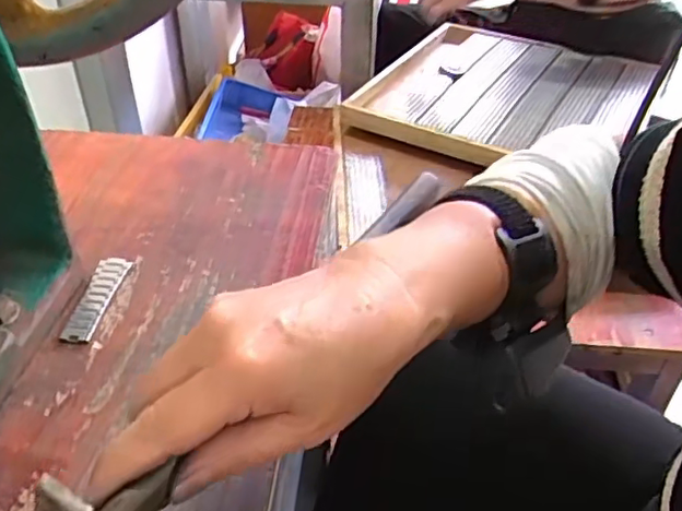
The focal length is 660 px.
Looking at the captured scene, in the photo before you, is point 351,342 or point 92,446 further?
point 92,446

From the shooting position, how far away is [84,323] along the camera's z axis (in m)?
0.401

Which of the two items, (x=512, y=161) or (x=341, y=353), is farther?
(x=512, y=161)

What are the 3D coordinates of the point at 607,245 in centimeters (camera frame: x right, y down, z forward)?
(14.0, -0.5, 35.0)

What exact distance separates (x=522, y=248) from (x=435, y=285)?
0.060m

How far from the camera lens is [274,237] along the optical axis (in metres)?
0.474

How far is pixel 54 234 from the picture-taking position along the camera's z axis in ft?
1.345

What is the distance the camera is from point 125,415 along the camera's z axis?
35.2cm

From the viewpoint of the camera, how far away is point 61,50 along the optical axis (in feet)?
1.309

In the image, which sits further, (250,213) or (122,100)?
(122,100)

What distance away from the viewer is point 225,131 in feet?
4.994

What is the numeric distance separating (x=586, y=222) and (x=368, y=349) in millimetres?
157

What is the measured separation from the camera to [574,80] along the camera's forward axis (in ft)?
3.589

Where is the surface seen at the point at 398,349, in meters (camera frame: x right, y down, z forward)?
(0.022, 0.036, 0.255)

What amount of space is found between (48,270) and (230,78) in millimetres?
1367

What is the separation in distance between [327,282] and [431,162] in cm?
72.3

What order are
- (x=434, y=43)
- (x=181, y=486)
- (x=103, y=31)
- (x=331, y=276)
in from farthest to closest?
(x=434, y=43)
(x=103, y=31)
(x=331, y=276)
(x=181, y=486)

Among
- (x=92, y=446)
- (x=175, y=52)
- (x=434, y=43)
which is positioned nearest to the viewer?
(x=92, y=446)

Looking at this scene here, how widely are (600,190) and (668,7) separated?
1.009 m

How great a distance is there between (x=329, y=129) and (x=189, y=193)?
1.825 feet

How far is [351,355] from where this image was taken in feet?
0.800

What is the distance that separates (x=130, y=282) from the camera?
43.2 cm

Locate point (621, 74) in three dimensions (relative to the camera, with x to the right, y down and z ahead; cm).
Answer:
(46.7, -30.1, 110.6)
